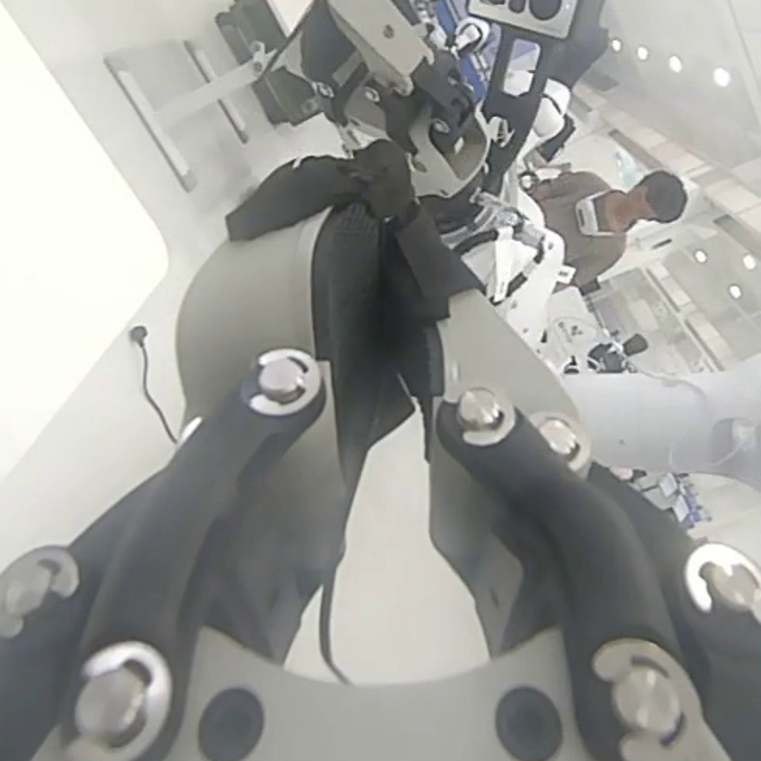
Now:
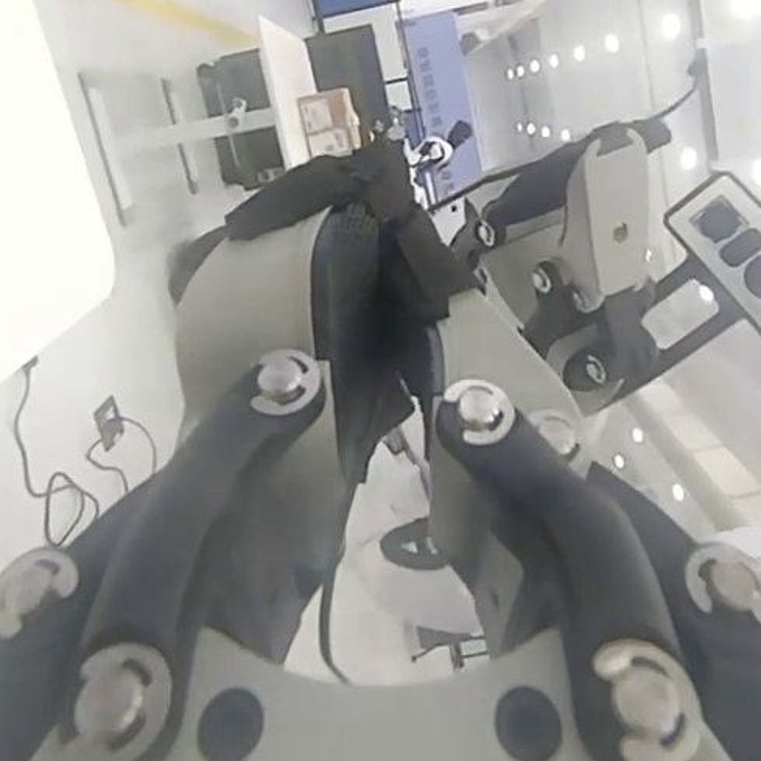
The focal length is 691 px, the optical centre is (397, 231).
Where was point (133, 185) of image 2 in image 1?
[185, 152]
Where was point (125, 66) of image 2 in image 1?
[145, 39]
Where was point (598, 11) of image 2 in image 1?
out of view
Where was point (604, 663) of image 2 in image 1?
on the gripper
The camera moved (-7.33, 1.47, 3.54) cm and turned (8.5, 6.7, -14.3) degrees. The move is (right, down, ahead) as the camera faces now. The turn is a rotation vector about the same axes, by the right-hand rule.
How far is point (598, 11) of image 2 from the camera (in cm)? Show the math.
Match in image 1: out of view, so can't triangulate
Depth by eye ≈ 727.4 cm
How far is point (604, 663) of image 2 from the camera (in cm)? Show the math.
Match in image 1: it moves with the camera, so can't triangulate
Depth by eye ≈ 6.2 cm
